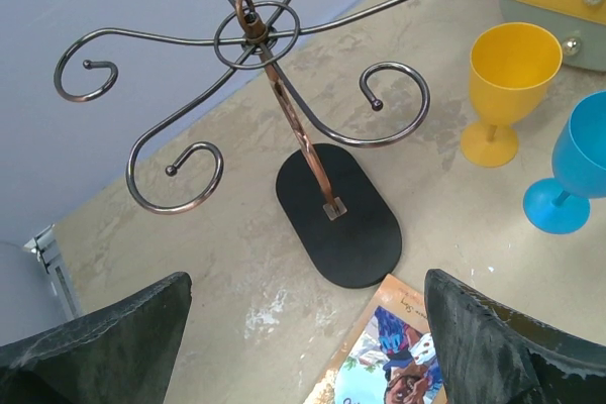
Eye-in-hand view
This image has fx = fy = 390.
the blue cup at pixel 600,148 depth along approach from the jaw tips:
231 mm.
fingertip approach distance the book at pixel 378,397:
62 mm.
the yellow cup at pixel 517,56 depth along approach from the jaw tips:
326 mm.
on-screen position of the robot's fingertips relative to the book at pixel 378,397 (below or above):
Above.
